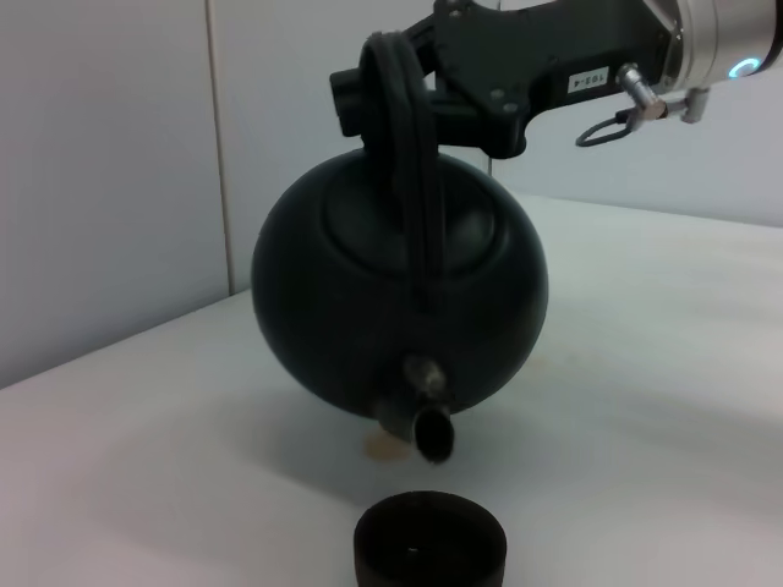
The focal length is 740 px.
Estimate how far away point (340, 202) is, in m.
0.27
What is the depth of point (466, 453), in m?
0.35
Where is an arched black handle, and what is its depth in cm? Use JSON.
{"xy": [409, 135], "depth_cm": 24.3}
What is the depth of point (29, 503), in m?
0.32
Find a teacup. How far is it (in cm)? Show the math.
Location: (427, 552)
Edges: (354, 538), (505, 538)
Size in the image = 505 - 354 = 151 px
True size ≈ 5.1 cm
Distance = focal length * true size / size in the image = 740 * 5.1 / 151 = 25.0 cm
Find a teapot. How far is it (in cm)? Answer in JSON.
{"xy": [399, 286], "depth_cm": 26.1}
